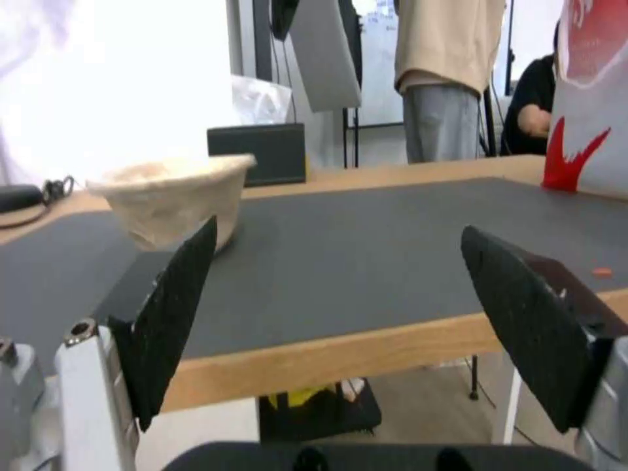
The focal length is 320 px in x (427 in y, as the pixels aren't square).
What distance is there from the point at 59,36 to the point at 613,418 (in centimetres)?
98.1

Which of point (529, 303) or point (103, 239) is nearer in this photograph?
point (529, 303)

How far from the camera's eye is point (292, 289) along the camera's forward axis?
27.4 centimetres

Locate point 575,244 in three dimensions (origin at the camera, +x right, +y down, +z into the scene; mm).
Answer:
(268, 8, 319)

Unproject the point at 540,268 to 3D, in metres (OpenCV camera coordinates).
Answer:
(0.067, 0.007, 0.093)

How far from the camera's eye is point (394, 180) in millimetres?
670

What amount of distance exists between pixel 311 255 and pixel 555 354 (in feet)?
0.849

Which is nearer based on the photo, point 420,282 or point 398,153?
point 420,282

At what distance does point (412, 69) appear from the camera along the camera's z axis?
3.845 ft

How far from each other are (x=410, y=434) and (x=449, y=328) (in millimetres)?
1137

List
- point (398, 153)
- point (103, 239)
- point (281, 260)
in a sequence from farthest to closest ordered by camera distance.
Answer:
1. point (398, 153)
2. point (103, 239)
3. point (281, 260)

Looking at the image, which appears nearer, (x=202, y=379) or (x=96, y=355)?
(x=96, y=355)

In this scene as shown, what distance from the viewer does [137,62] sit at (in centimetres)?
74.7

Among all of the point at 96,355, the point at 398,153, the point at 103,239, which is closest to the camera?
the point at 96,355

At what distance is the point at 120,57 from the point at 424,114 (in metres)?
1.002

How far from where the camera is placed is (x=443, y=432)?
1.204 meters

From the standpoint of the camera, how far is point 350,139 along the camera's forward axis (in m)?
2.880

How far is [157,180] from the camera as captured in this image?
243 mm

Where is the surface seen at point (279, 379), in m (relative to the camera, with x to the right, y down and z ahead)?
(-0.023, 0.073, 0.216)

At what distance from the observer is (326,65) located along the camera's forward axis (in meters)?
1.839

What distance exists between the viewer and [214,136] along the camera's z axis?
641mm

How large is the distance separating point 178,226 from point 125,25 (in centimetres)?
65.8

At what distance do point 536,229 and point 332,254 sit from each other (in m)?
0.240
